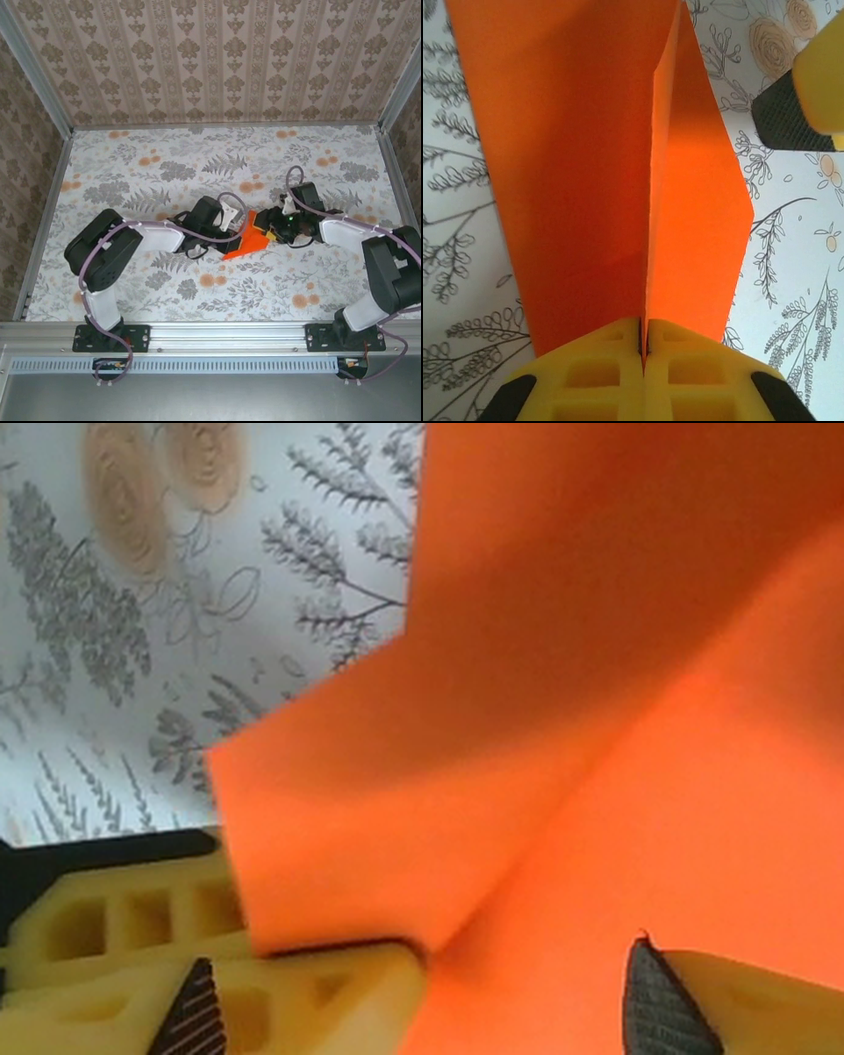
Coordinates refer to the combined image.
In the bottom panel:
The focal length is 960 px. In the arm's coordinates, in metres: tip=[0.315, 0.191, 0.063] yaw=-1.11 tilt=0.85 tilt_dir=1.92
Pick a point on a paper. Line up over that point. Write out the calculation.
Paper: at (773, 611)
Going straight down, the gripper lands at: (704, 816)
Gap right in the image ≈ 0.006 m
Gap up in the image ≈ 0.030 m
Image right, in the arm's axes = (cos(yaw), sin(yaw)) = (cos(-1.11), sin(-1.11)) = (0.445, -0.896)
Image up, in the arm's axes = (-sin(yaw), cos(yaw)) = (0.896, 0.445)
Move = gap right × image right + gap up × image up = 0.006 × (0.445, -0.896) + 0.030 × (0.896, 0.445) = (0.030, 0.008) m
Target = tip + move = (0.315, 0.191) + (0.030, 0.008) = (0.345, 0.199) m
Distance to move = √(0.030² + 0.008²) = 0.031 m
Lined up before the move (within 0.02 m)? 0.031 ≥ 0.02, so no
